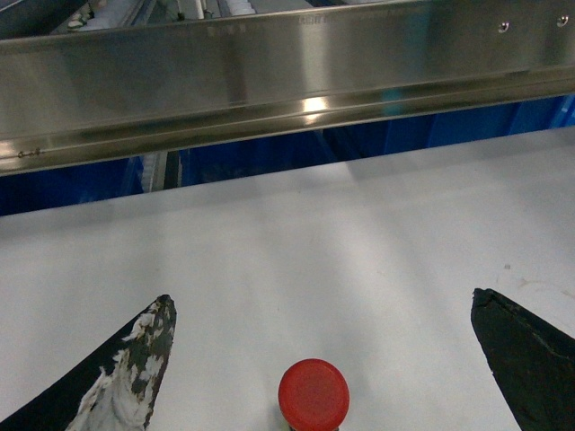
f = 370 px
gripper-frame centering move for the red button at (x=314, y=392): right by 1 millimetre / down by 101 millimetres
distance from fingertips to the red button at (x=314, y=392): 110 millimetres
